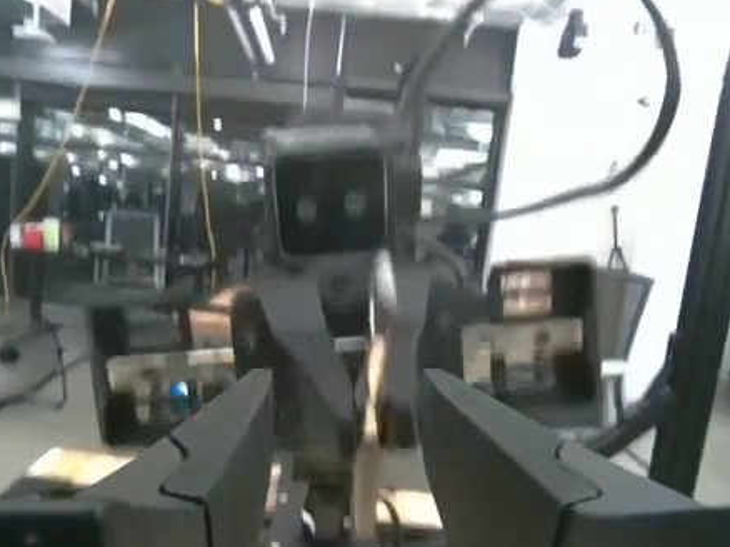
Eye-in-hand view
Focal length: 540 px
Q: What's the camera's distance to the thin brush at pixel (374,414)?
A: Relative to the camera, the thin brush at pixel (374,414) sits at a depth of 0.13 m.
